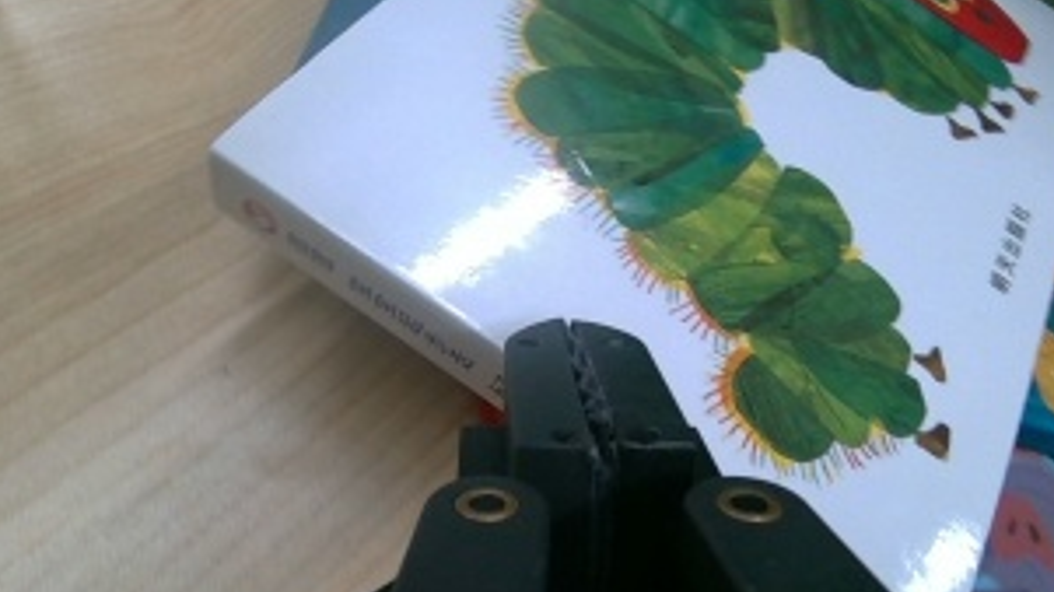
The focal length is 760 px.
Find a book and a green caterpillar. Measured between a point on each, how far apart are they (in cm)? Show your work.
Book: at (737, 162), depth ≈ 13.6 cm
Green caterpillar: at (649, 33), depth ≈ 15.1 cm
Gap across the image ≈ 3.3 cm
Depth gap = 15.1 - 13.6 = 1.5 cm
Total distance = √(gap across the image² + depth gap²) = √(3.3² + 1.5²) = 3.6 cm
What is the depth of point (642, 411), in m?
0.085
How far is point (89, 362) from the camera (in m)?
0.135
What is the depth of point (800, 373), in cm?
11.2
